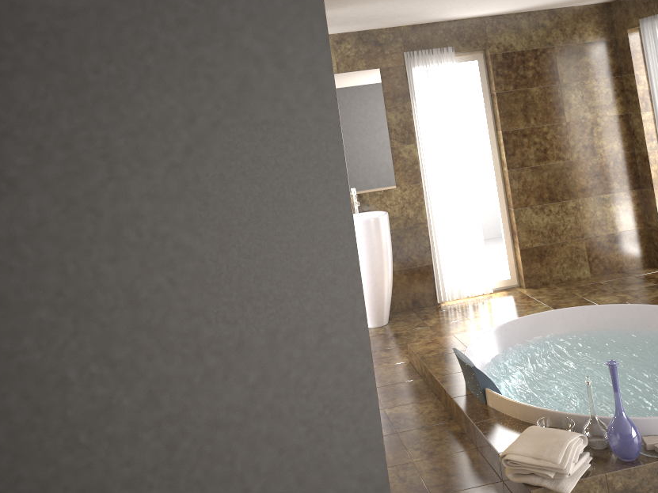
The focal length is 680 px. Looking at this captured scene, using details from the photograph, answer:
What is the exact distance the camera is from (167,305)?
7.17ft

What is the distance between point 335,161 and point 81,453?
1.13 meters

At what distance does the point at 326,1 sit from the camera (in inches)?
164

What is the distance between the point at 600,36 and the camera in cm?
619

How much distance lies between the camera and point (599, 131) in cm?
633

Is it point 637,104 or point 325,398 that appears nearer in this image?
point 325,398

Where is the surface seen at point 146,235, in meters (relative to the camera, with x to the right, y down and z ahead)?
(-0.56, -0.04, 2.14)

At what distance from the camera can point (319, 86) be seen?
7.03 ft

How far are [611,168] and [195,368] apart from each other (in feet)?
17.3

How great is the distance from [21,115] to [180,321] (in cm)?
79

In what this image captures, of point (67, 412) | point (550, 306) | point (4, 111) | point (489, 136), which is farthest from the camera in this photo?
point (489, 136)

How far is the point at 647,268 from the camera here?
6.53m

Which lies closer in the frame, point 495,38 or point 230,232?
point 230,232

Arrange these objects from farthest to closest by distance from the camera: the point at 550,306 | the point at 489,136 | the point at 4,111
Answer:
the point at 489,136, the point at 550,306, the point at 4,111

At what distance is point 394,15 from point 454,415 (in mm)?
2915

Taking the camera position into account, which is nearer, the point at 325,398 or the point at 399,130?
the point at 325,398

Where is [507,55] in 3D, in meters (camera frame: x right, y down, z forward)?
(1.66, -1.72, 6.10)

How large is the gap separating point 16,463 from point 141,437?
354mm

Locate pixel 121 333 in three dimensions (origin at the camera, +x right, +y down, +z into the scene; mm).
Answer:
(-621, 250, 2181)

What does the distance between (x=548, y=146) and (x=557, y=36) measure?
3.39 feet

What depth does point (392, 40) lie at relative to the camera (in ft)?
19.4

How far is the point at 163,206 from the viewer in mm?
2136

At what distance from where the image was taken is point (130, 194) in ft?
6.94
